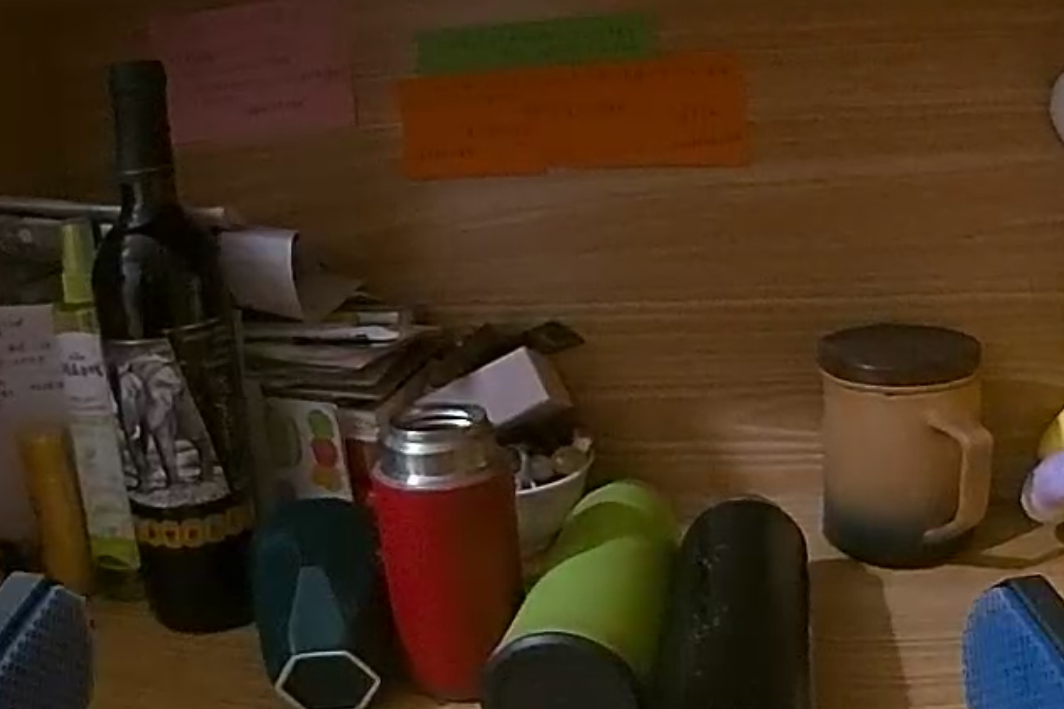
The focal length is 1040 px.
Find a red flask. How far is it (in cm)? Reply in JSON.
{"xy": [441, 553], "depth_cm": 43.1}
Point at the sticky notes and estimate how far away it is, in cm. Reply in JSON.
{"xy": [569, 115], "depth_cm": 61.4}
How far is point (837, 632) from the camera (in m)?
0.478
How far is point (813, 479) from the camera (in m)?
0.620
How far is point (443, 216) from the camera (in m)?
0.648
